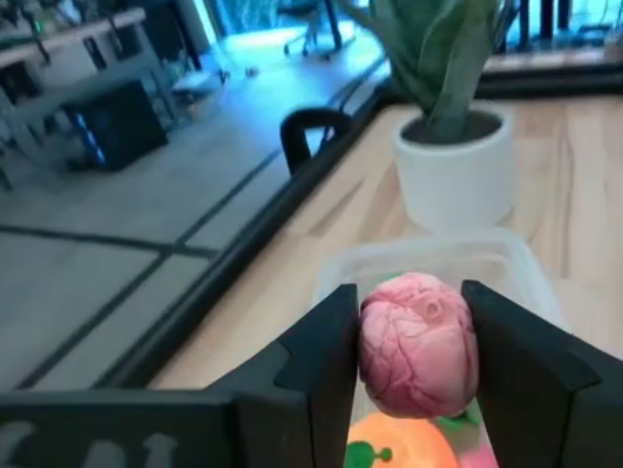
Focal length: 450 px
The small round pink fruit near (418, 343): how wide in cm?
2.3
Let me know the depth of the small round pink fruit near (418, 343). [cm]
8.5
